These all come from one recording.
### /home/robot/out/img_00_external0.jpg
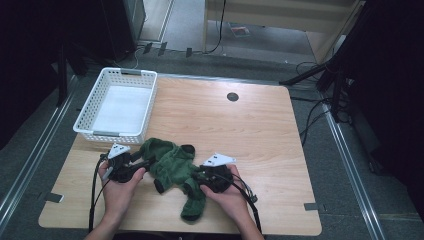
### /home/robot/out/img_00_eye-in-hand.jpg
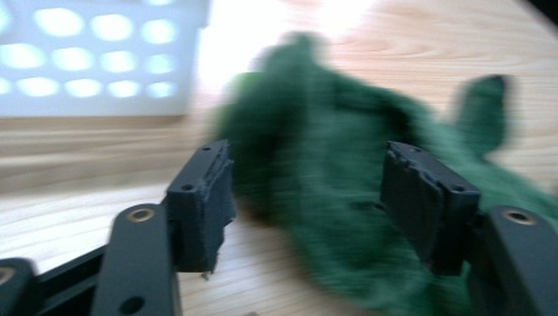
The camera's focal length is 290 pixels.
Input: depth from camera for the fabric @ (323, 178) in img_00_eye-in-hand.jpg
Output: Roughly 14.1 cm
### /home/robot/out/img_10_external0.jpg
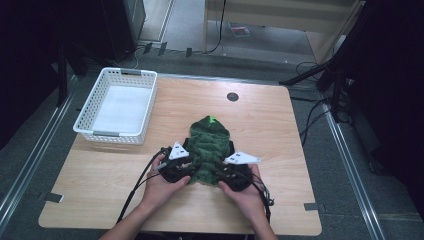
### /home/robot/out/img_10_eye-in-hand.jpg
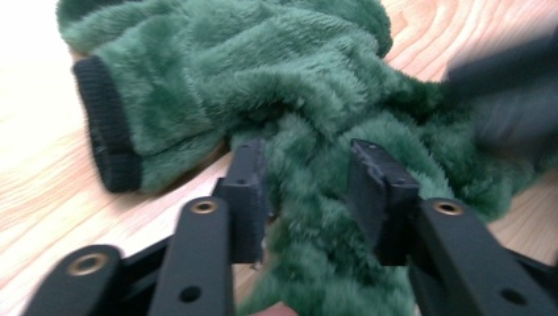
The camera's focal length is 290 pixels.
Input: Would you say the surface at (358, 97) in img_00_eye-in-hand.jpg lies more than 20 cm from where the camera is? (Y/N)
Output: N
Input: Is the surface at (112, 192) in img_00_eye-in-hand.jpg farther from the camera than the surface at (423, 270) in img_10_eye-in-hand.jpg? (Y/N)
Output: Y
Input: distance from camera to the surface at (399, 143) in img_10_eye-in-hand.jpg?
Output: Roughly 10.8 cm
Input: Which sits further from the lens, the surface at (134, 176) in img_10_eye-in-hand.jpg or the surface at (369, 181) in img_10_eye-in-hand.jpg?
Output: The surface at (134, 176) in img_10_eye-in-hand.jpg
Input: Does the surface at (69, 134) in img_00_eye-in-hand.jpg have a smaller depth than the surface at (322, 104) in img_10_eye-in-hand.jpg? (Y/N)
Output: N
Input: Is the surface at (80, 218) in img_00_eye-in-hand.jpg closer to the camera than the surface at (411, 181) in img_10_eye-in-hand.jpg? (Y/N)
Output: N
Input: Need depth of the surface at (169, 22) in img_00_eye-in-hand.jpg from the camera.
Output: Roughly 10.1 cm
